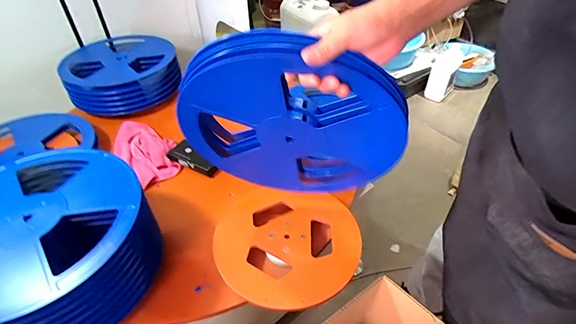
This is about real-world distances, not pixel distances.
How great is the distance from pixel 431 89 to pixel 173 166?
1449 mm

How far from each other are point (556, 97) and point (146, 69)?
0.981 metres

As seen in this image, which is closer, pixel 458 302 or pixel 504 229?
pixel 504 229

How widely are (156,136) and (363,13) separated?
687 mm

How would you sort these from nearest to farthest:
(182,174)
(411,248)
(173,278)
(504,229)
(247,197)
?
1. (504,229)
2. (173,278)
3. (247,197)
4. (182,174)
5. (411,248)

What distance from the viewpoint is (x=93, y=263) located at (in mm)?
479

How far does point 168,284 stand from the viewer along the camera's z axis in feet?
2.073

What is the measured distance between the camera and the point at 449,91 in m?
1.815

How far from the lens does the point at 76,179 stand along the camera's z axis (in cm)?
58.1

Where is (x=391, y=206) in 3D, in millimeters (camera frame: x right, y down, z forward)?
(450, 192, 1525)

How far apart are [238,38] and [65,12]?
147.3cm

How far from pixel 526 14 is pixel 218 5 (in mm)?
1136

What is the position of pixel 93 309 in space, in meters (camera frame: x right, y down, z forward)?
(-0.278, 0.211, 0.503)

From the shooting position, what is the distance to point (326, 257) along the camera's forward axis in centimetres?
62.9

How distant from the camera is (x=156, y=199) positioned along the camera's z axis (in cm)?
78.2

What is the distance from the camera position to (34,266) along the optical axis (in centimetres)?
51.3

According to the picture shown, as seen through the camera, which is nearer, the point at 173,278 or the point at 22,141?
the point at 173,278

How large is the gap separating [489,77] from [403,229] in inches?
40.92

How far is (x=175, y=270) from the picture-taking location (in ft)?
2.131

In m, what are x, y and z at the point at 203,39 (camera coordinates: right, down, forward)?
(-0.311, -0.449, 1.289)

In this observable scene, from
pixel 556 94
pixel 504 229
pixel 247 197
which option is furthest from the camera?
pixel 247 197

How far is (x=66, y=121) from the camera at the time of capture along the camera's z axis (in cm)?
90.8
